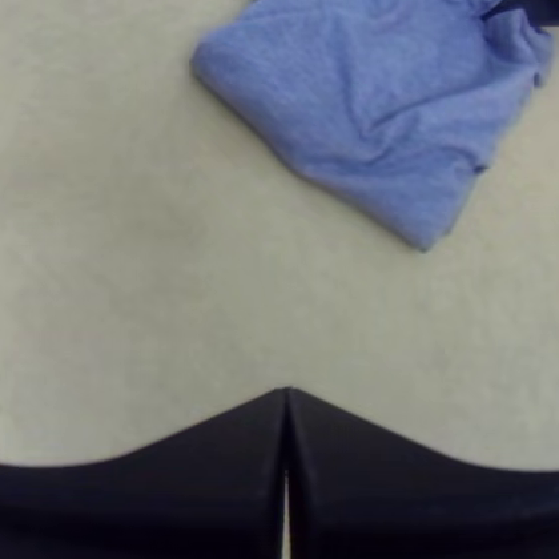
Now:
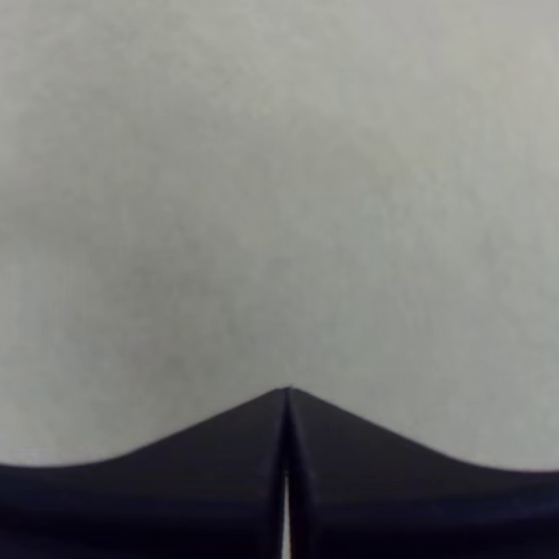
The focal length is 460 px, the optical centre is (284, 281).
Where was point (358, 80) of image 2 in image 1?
[315, 220]
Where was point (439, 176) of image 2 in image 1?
[393, 299]
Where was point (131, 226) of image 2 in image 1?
[123, 385]
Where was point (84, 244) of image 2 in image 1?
[87, 401]
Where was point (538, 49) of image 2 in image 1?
[500, 136]
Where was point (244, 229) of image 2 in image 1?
[217, 378]
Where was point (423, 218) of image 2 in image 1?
[377, 343]
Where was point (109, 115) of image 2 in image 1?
[94, 287]
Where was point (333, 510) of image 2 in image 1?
on the gripper
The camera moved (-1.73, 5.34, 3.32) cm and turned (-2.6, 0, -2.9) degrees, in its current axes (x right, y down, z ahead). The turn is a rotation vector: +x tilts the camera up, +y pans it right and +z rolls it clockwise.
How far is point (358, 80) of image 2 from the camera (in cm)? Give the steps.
Match in image 1: (315, 220)
Lens distortion: too large to triangulate
Depth ≈ 20.0 cm
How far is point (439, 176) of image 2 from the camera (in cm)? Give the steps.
Match in image 1: (393, 299)
Lens distortion: too large to triangulate
Depth ≈ 21.3 cm
